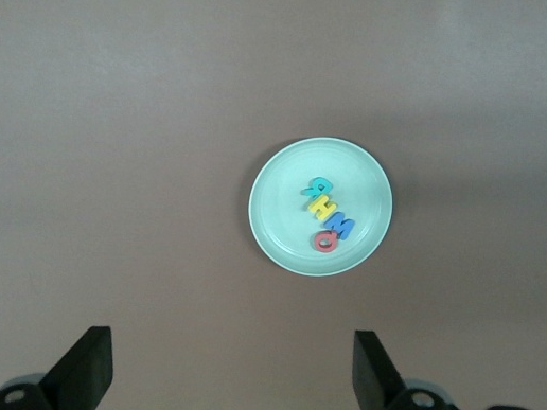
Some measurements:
The light blue plate at (283, 225), left or right of the fingertips, and how much in centimeters?
4.4 cm right.

how far is the light blue plate at (283, 225) in front of gripper along the direction its pointing
Measure in centimeters.
43.3 cm.

